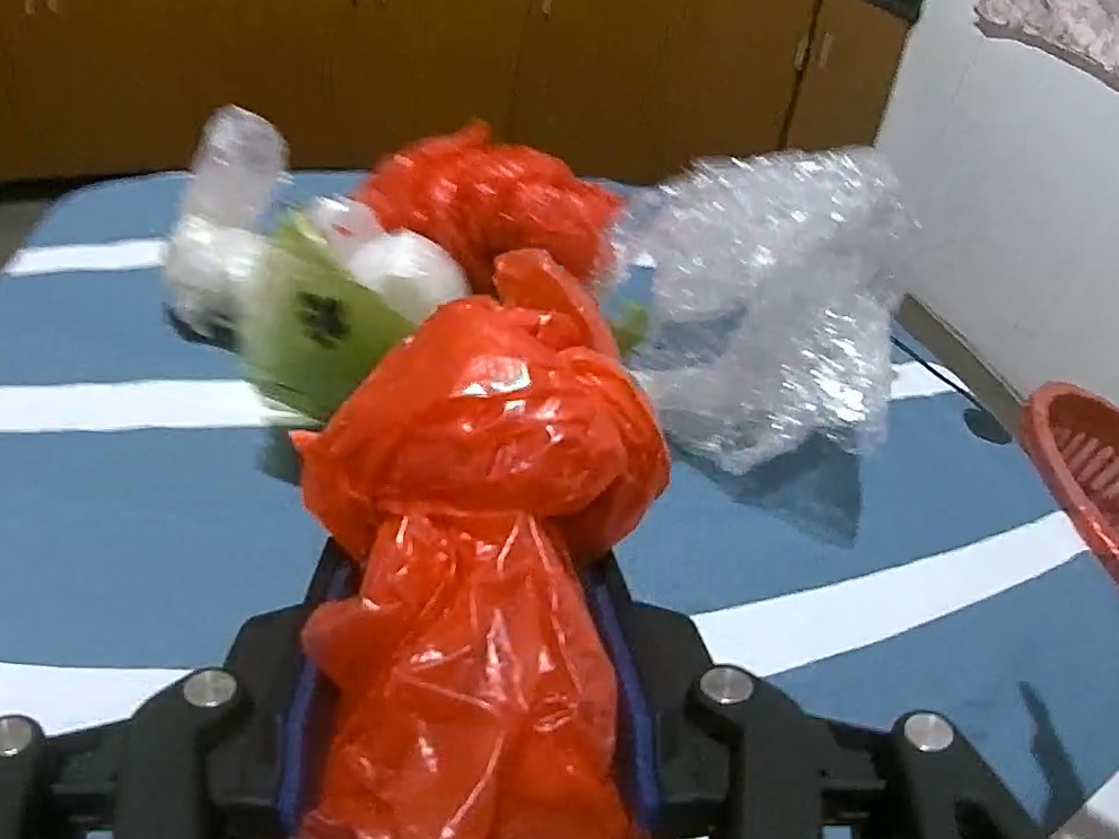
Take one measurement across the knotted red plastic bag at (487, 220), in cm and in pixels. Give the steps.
Real size ≈ 5.8 cm
Edge pixels: (460, 264), (532, 148)
Size in the image = √((532 - 460)² + (264 - 148)²) = 137 px
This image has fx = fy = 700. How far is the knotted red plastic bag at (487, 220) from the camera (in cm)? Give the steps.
Distance = focal length · real size / size in the image = 700 · 5.8 / 137 = 29.6 cm
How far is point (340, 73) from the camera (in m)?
1.468
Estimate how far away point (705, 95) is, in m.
1.646
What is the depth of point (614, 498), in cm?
10.4
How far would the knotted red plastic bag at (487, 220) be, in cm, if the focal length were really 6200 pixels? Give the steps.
Distance = focal length · real size / size in the image = 6200 · 5.8 / 137 = 262.5 cm
